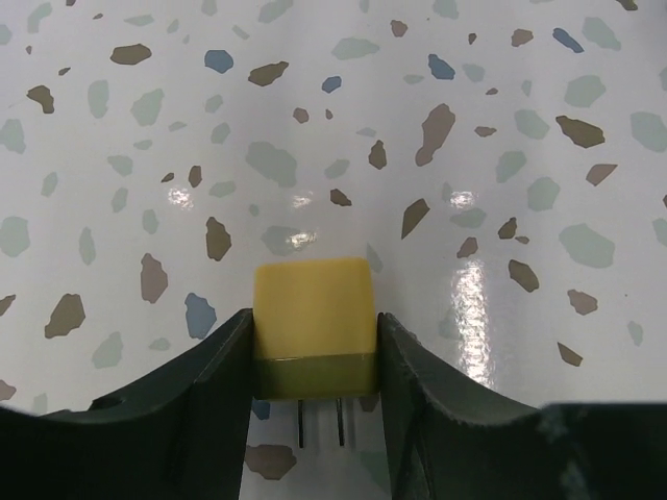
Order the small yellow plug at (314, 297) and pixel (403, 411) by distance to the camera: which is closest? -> Of the small yellow plug at (314, 297) and pixel (403, 411), the one in front from the camera's view is pixel (403, 411).
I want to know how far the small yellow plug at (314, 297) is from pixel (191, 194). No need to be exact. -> From the small yellow plug at (314, 297) to pixel (191, 194) it is 8 cm.
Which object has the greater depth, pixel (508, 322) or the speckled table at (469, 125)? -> Of pixel (508, 322) and the speckled table at (469, 125), the one farther from the camera is the speckled table at (469, 125).
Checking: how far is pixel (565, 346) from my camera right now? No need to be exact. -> From where the picture was taken, pixel (565, 346) is about 15 cm away.
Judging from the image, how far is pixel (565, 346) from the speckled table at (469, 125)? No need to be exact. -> The Euclidean distance from pixel (565, 346) to the speckled table at (469, 125) measures 10 cm.
